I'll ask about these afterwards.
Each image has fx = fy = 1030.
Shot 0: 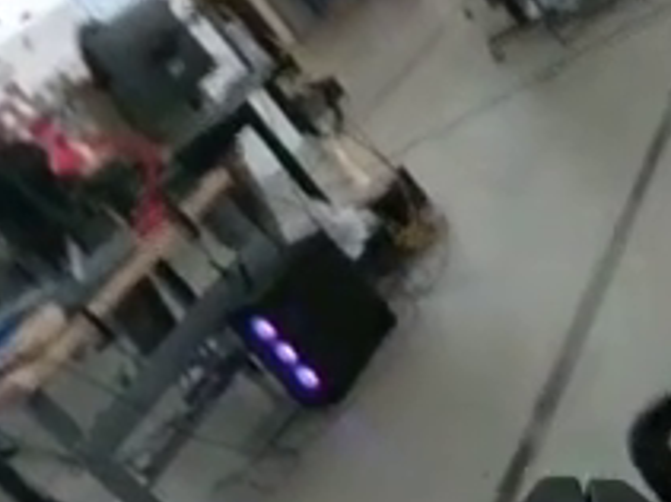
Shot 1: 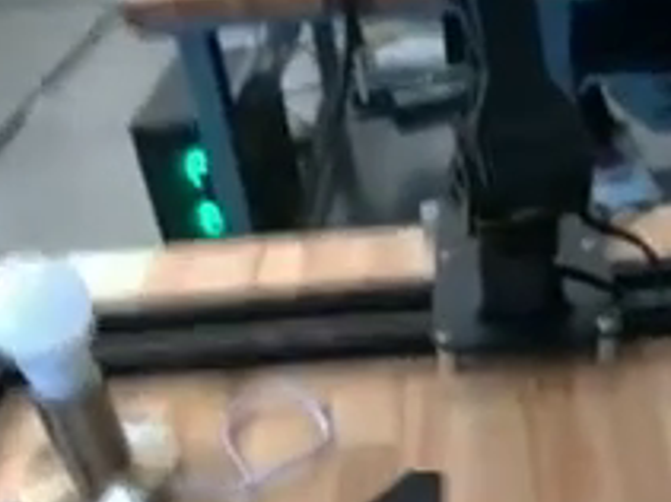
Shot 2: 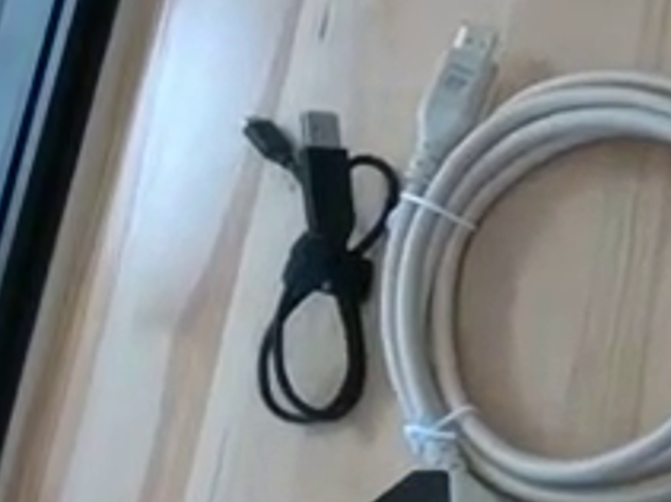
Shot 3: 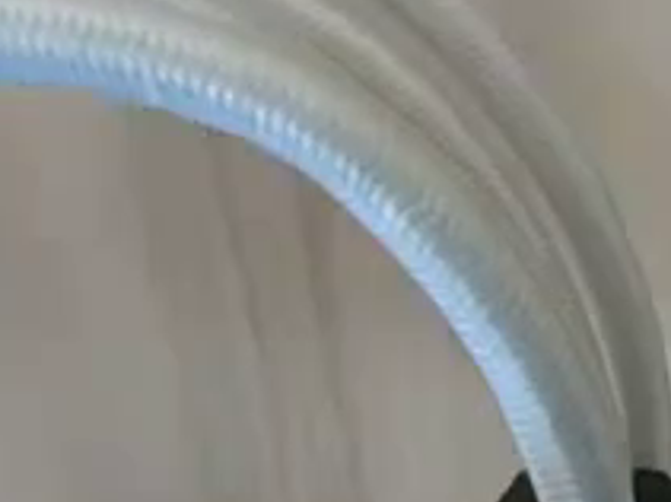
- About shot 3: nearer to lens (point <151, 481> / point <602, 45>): point <602, 45>
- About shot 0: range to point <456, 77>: 6.52 m
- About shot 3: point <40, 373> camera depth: 0.14 m
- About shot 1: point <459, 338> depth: 0.69 m
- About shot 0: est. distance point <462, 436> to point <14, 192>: 2.04 m
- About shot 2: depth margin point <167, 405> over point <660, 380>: 0.10 m
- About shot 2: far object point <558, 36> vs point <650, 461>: point <558, 36>
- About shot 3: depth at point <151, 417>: 0.14 m
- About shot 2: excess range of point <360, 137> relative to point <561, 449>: 0.07 m
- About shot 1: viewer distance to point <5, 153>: 3.73 m
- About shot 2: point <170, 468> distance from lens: 0.38 m
